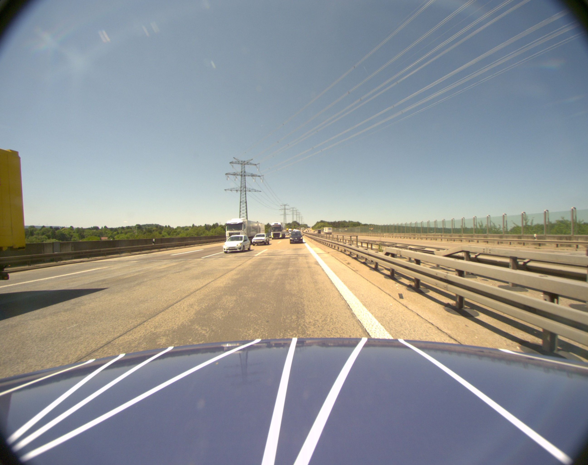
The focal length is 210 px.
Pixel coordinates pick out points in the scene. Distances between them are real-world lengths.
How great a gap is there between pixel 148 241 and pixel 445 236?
139ft

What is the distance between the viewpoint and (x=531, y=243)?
843 inches

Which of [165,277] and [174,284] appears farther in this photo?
[165,277]

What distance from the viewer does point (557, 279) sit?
4.38m

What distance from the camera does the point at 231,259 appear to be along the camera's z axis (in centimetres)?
1328

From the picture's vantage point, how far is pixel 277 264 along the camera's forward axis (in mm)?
10630

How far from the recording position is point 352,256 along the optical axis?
37.6ft

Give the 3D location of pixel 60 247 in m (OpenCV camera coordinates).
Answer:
(-16.02, 0.84, 14.07)

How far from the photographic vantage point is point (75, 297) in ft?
19.7

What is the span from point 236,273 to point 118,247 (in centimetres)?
1685

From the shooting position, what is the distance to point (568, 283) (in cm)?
424

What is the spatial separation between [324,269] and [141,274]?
26.4ft

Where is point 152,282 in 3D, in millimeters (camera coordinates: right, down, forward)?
(-5188, 1743, 7513)

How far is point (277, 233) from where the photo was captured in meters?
47.4

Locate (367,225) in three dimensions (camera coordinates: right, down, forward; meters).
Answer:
(25.52, -3.41, 72.59)

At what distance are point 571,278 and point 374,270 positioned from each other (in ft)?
15.6

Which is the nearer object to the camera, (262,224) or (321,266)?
(321,266)

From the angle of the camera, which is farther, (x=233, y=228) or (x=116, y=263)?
(x=233, y=228)

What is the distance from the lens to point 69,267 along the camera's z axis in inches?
491

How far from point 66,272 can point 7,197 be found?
7166mm

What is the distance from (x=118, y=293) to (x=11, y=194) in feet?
12.4

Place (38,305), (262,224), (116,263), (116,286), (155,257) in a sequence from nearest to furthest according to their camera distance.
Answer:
(38,305) < (116,286) < (116,263) < (155,257) < (262,224)

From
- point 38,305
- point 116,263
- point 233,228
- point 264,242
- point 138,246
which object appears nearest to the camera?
point 38,305
